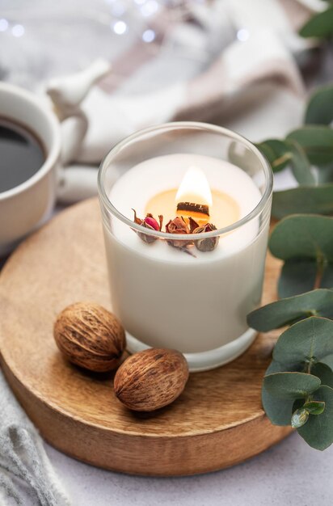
Prompt: What's nearer the camera in this picture, the cup handle @ 75,130 or the candle flame?
Response: the candle flame

Prompt: Report the depth value at the point at 292,100. (in mm)
Response: 773 mm

Prompt: Tell me the distance from the camera to the eucalyptus leaf @ 276,404. (in mm)
Response: 549 mm

Prompt: From the camera, how far is the dried botanical piece @ 179,229 (mm)?
Response: 535 mm

Prompt: Which object, the glass candle holder or the point at 195,12, has more distance to the camera?
Response: the point at 195,12

